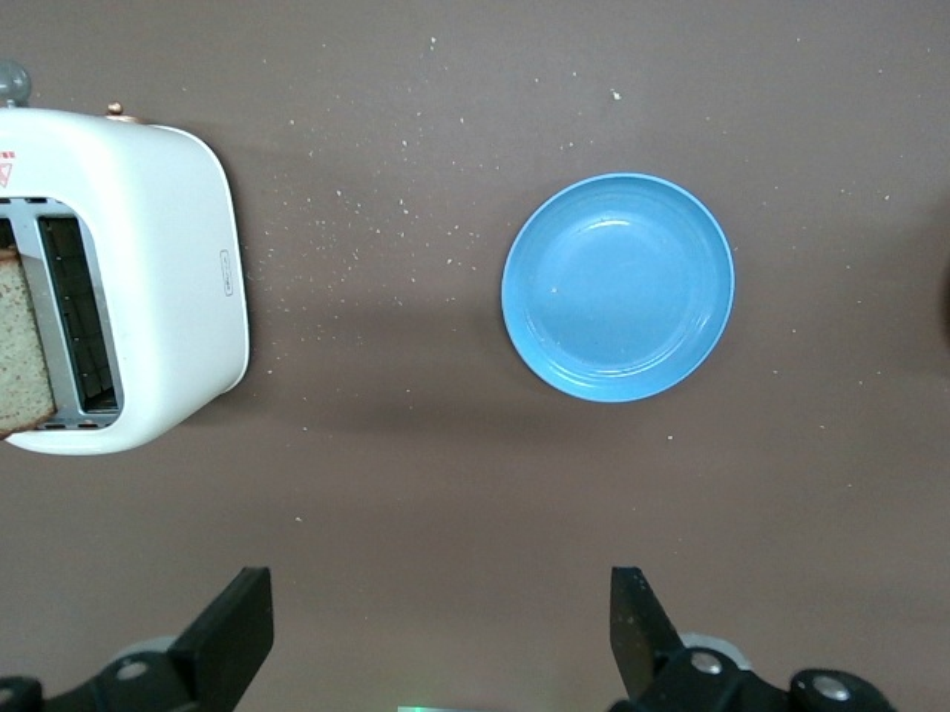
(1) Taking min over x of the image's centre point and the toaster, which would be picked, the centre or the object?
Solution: the object
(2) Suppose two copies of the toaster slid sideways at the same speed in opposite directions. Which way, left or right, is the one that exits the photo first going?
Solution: left
